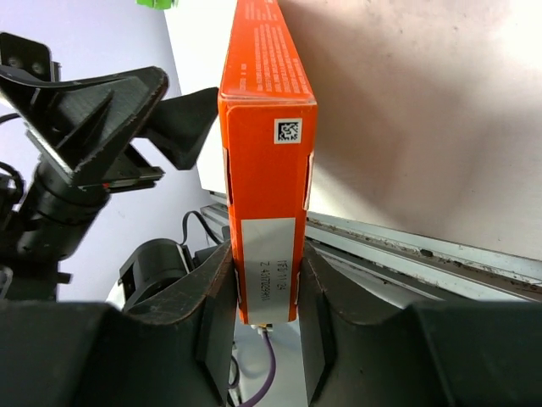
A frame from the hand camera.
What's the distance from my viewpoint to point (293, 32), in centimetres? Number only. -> 21.5
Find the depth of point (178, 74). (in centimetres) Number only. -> 62.3
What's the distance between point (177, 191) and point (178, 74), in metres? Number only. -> 0.225
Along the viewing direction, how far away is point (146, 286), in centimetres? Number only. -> 36.0
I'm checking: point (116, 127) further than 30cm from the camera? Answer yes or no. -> no
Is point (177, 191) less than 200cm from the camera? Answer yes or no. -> yes
